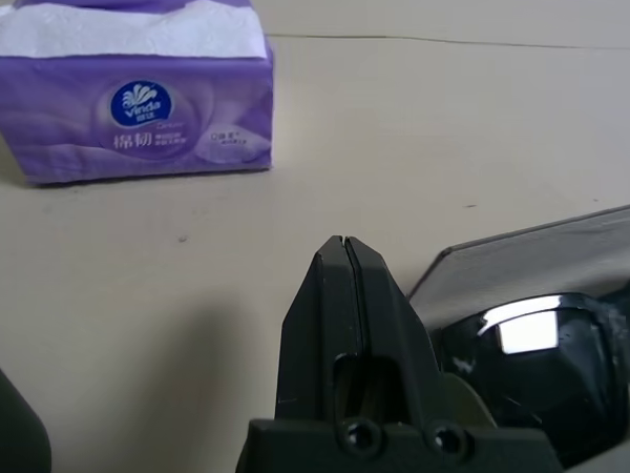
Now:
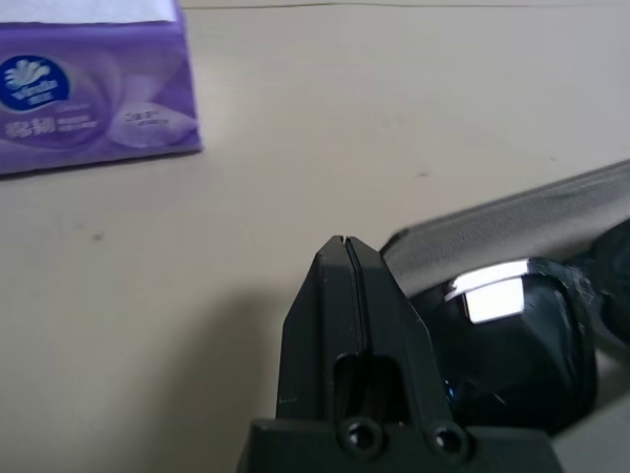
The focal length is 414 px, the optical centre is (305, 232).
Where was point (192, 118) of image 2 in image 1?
[268, 140]
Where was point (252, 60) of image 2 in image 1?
[316, 88]
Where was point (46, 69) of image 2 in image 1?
[154, 93]
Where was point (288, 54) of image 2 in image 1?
[349, 83]
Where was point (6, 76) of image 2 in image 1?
[123, 97]
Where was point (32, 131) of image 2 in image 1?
[133, 144]
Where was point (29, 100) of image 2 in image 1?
[137, 117]
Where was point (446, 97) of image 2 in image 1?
[497, 133]
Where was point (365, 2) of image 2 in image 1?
[422, 37]
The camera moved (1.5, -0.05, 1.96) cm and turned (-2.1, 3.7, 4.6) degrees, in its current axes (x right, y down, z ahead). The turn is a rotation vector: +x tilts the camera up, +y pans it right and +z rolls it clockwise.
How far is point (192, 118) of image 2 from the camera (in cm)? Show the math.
In image 1: (268, 140)
Lens distortion: small
Without the rotation = (268, 140) rotated by (2.1, -3.7, -4.6) degrees = (232, 128)
Parallax in x = 232 - 192 = 40 px
Pixels from centre = 232 - 305 = -73 px
Depth = (focal length · move right - pixels from centre · move ahead) / parallax = (414 · 1.5 - (-73) · 1.96) / 40 = (621 - (-143.08)) / 40 = 764.08 / 40 = 19.1 cm
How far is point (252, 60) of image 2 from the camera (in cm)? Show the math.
In image 1: (316, 88)
Lens distortion: small
Without the rotation = (316, 88) rotated by (2.1, -3.7, -4.6) degrees = (277, 71)
Parallax in x = 277 - 252 = 25 px
Pixels from centre = 277 - 305 = -28 px
Depth = (focal length · move right - pixels from centre · move ahead) / parallax = (414 · 1.5 - (-28) · 1.96) / 25 = (621 - (-54.88)) / 25 = 675.88 / 25 = 27.0 cm
